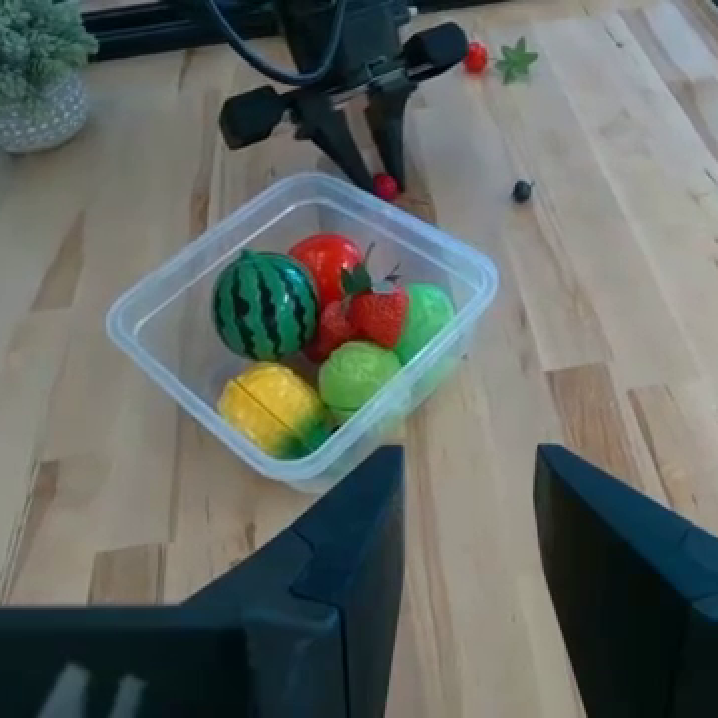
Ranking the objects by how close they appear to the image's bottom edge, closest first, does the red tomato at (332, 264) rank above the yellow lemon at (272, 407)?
no
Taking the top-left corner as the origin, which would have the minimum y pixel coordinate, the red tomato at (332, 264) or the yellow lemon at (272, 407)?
the red tomato
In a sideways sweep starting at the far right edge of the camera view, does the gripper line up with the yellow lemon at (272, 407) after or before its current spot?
after
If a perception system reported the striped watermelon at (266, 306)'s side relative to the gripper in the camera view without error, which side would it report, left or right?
left
